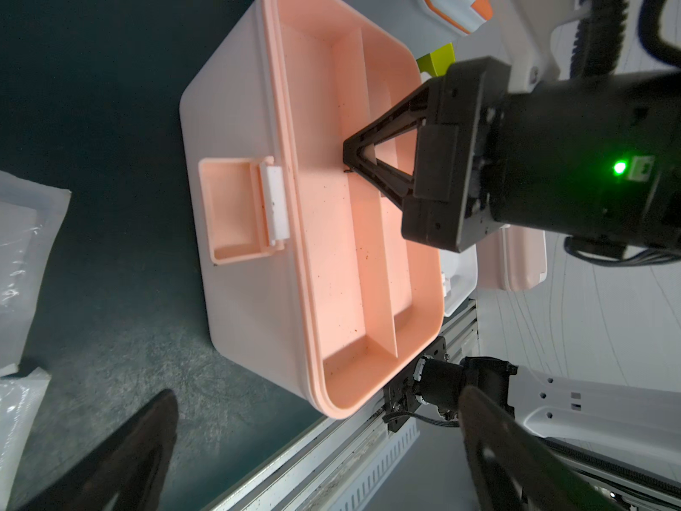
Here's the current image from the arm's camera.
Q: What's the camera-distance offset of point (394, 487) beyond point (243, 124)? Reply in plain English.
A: I'd say 26.1 cm.
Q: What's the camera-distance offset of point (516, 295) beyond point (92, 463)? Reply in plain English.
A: I'd say 59.3 cm.
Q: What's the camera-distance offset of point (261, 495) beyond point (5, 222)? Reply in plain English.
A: I'd say 11.6 cm.
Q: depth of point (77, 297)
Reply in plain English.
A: Close to 16.2 cm.
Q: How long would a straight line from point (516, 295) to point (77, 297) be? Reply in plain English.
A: Around 73.3 cm.
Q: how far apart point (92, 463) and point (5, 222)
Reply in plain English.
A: It's about 15.6 cm.
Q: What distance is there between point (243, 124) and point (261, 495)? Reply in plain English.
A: The distance is about 28.5 cm.
